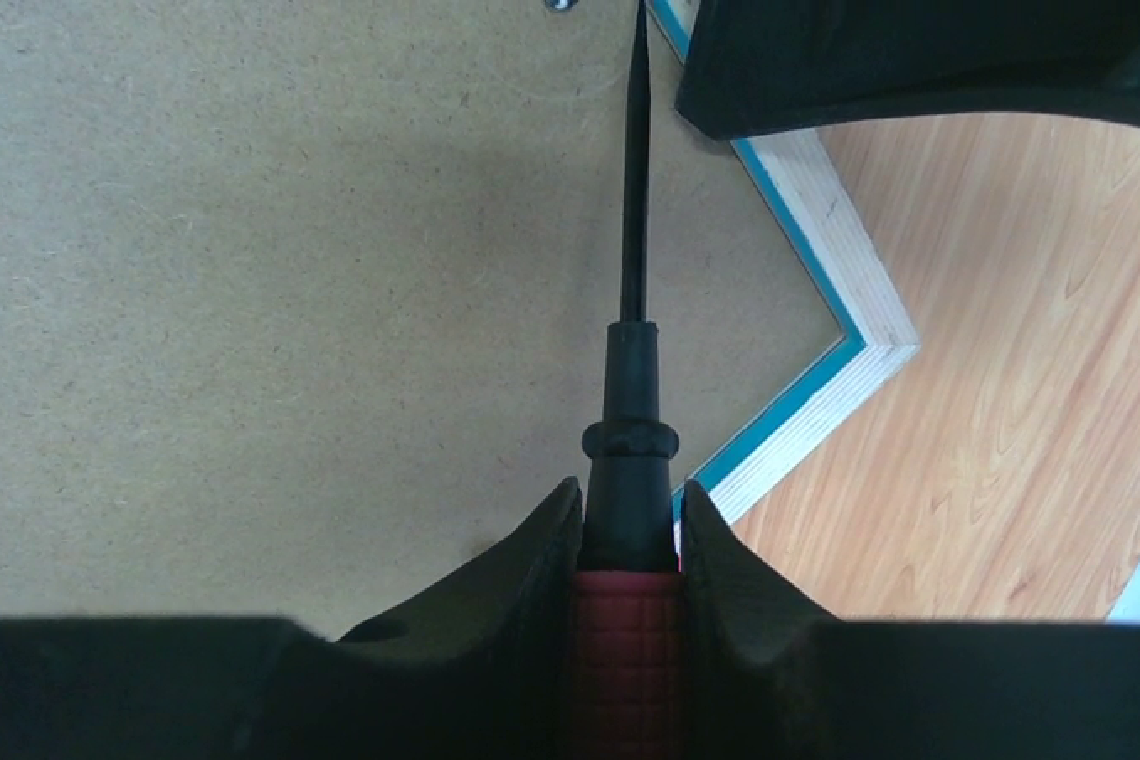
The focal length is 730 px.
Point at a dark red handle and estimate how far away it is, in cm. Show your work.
Location: (624, 749)
Endpoints: (567, 689), (685, 689)
Size in the image = 685 - 567 = 118 px
Actual size ~ 1.7 cm
Depth = focal length * actual size / size in the image = 730 * 1.7 / 118 = 10.5 cm
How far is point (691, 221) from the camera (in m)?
0.168
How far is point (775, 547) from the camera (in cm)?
24.5
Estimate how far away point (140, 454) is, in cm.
14.0
